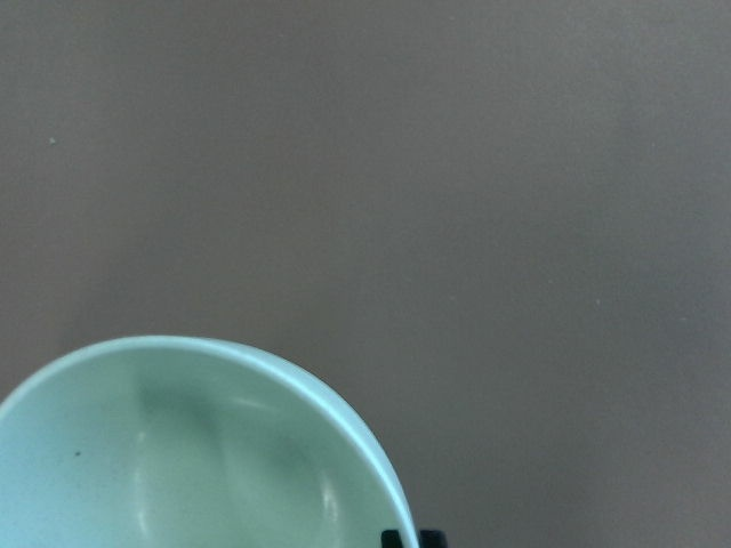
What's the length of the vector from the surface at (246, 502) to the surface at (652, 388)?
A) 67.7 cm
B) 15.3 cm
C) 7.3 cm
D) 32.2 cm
B
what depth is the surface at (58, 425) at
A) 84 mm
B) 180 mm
B
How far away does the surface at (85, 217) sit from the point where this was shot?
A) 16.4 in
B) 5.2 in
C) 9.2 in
C
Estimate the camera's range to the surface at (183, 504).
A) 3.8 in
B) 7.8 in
B
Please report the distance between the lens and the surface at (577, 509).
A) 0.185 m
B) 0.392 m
A
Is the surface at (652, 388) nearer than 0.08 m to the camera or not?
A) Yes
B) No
B
